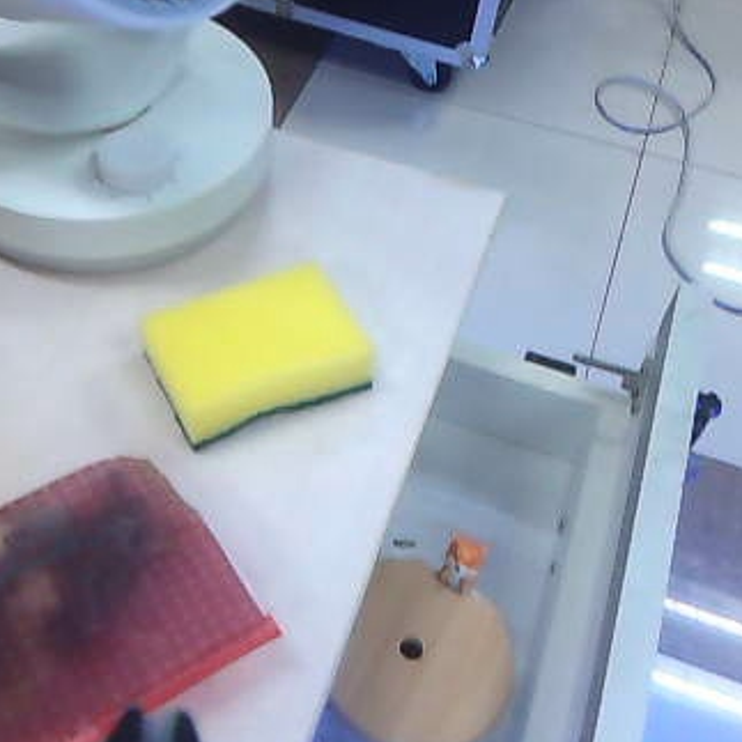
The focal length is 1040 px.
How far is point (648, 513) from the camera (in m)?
0.604
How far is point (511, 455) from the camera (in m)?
0.713
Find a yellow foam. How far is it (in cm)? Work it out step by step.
Location: (246, 352)
Opposite edges: (162, 384), (353, 317)
Size in pixels = √((353 - 162)² + (384 - 317)²) = 202 px
True size ≈ 10.4 cm
Depth = focal length · true size / size in pixels = 1040 · 10.4 / 202 = 53.5 cm
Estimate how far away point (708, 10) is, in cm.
216.1
